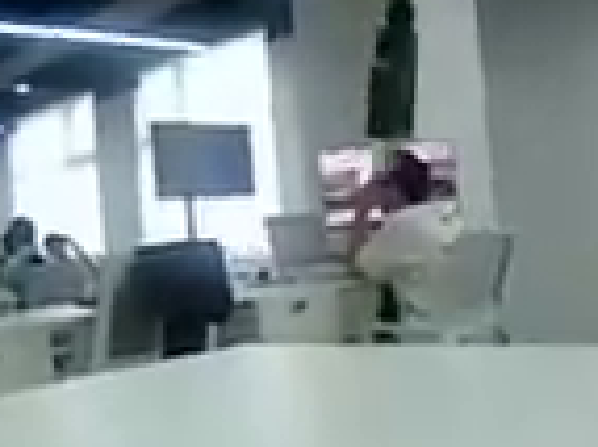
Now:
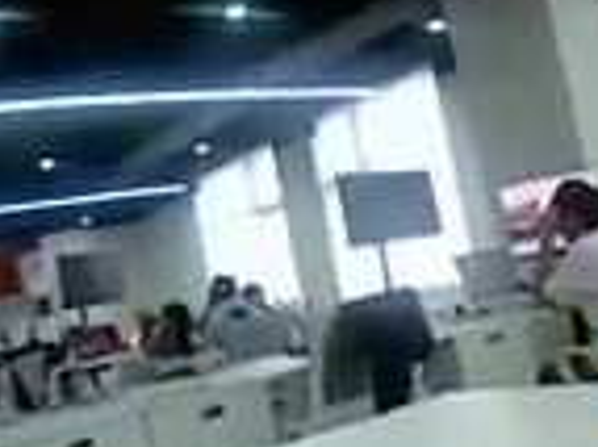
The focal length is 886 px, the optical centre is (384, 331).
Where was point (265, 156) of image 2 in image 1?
[85, 105]
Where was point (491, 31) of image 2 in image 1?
out of view
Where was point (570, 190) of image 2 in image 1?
[396, 161]
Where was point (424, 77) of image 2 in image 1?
[256, 39]
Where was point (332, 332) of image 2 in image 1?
[124, 284]
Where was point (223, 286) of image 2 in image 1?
[21, 230]
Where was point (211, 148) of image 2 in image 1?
[32, 89]
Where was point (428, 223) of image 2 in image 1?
[242, 182]
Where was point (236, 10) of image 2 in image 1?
out of view
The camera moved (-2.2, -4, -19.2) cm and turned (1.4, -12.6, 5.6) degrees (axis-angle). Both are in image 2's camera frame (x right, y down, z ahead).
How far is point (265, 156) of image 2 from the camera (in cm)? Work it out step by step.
Match in image 1: (85, 105)
Lens distortion: too large to triangulate
Depth ≈ 620.1 cm
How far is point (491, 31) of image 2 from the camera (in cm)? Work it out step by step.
Match in image 1: out of view, so can't triangulate
Depth ≈ 465.9 cm
